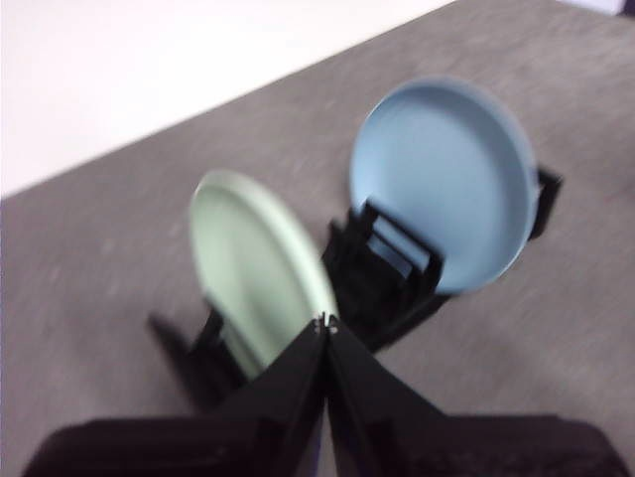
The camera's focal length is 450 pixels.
Measured from the camera, the farther of the blue plate at pixel (x=442, y=179) and the green plate at pixel (x=256, y=262) is the blue plate.
Measured from the camera, the farther of the spot at (x=341, y=363) and the spot at (x=115, y=141) is the spot at (x=115, y=141).
Measured from the camera, the farther of the spot at (x=292, y=163) and the spot at (x=310, y=372) is the spot at (x=292, y=163).
Measured from the camera, the farther of the spot at (x=537, y=134) and the spot at (x=302, y=21) is the spot at (x=302, y=21).
The spot at (x=606, y=116) has a depth from the camera of 62.4 cm.
The vector from the spot at (x=115, y=141) to the blue plate at pixel (x=442, y=179) has a length of 50.2 cm.
Straight-line distance, the green plate at pixel (x=256, y=262) to the spot at (x=341, y=363): 28.7 cm.
